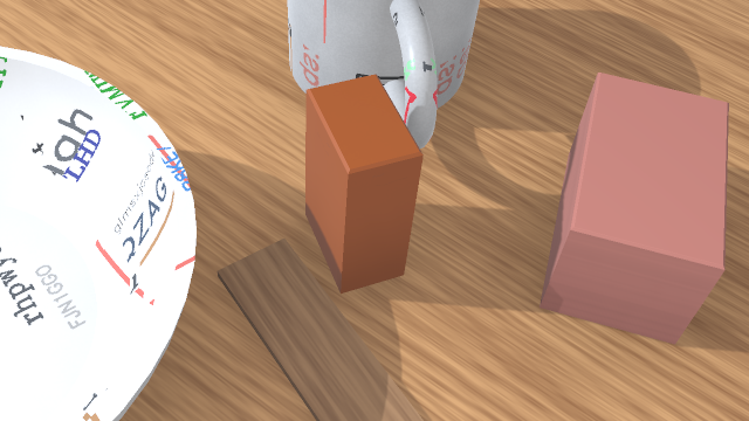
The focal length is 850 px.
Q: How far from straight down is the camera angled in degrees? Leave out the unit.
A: 39
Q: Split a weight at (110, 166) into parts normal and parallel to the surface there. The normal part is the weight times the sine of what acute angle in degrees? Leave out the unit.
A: 37
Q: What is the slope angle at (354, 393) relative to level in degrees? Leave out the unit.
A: 0
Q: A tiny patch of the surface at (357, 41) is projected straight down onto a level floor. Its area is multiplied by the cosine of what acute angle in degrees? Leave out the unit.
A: 89
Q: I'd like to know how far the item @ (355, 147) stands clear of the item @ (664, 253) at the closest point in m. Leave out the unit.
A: 0.043
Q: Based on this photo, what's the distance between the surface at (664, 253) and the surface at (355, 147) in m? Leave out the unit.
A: 0.089
